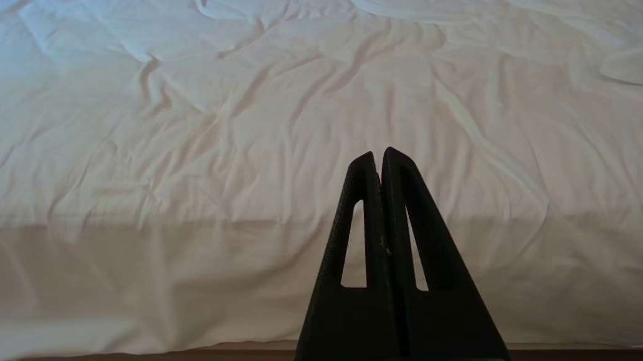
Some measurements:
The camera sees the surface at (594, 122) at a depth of 44.8 cm.
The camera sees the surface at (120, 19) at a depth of 74.3 cm.
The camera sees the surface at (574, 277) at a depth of 41.6 cm.
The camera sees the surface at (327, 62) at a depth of 59.0 cm.
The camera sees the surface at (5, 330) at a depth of 56.5 cm.
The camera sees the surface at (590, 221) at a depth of 39.0 cm.
